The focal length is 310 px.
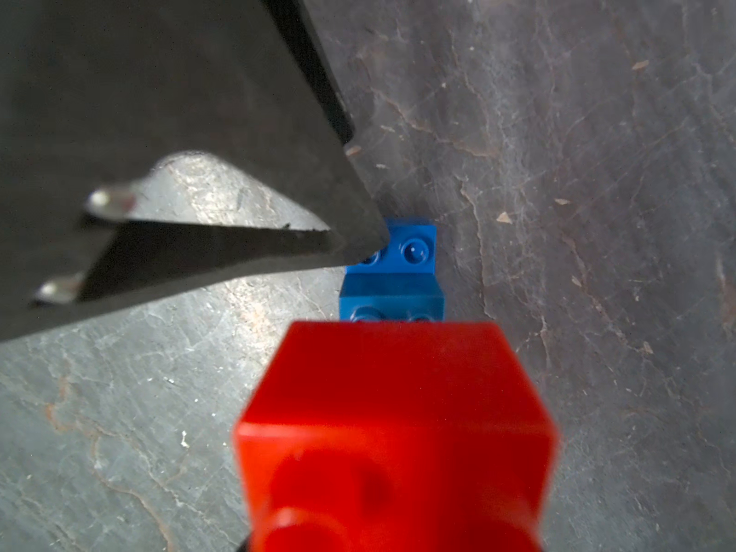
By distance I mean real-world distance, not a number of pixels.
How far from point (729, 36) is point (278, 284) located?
19.8cm

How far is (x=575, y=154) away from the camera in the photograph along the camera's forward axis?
11.8cm

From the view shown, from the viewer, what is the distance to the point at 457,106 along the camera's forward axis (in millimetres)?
116

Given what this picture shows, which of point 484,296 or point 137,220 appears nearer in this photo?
point 137,220

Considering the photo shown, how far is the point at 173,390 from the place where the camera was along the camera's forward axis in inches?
5.69

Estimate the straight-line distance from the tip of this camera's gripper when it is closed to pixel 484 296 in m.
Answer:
0.069

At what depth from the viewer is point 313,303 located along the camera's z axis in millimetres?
134

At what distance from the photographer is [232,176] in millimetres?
124

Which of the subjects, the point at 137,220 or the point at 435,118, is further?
the point at 435,118

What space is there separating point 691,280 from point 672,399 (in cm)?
5.4

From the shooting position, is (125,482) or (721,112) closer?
(721,112)

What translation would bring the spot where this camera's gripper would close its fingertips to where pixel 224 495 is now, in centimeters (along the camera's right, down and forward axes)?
(-7.5, 5.0, 6.0)

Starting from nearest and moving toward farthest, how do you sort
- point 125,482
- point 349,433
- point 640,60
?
point 349,433 < point 640,60 < point 125,482

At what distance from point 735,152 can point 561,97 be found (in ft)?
0.252

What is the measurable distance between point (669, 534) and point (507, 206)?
0.188 meters

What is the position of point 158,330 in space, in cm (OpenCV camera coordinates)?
(-8.9, 2.1, 13.9)

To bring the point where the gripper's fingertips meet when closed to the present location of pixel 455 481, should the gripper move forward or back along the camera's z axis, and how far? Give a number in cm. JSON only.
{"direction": "back", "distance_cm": 4.7}

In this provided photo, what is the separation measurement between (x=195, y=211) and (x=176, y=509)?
0.442ft

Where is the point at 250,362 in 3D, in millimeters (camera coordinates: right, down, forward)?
(-51, 35, 141)

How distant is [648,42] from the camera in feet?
0.355

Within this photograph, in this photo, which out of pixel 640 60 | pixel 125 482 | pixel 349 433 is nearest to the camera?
pixel 349 433

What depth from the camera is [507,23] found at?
10.9 cm

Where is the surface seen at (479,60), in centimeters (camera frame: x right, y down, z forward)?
(4.2, -7.6, 11.2)

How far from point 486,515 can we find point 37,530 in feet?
0.736

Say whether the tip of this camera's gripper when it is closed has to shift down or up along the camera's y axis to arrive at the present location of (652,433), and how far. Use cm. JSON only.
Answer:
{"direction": "down", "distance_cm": 2.3}

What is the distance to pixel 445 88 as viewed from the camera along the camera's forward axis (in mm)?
114

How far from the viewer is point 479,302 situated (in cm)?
13.2
